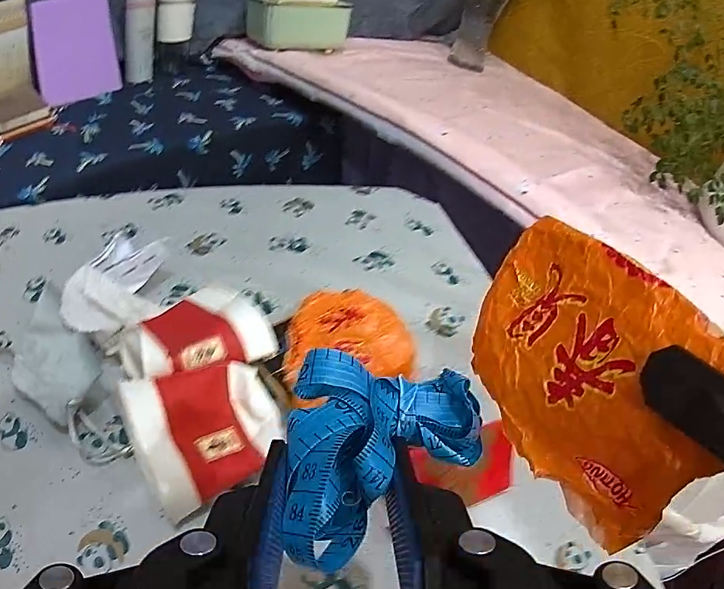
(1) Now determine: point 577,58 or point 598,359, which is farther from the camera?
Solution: Point 577,58.
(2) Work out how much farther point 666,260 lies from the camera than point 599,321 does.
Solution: About 411 mm.
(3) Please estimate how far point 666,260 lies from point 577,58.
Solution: About 737 mm.
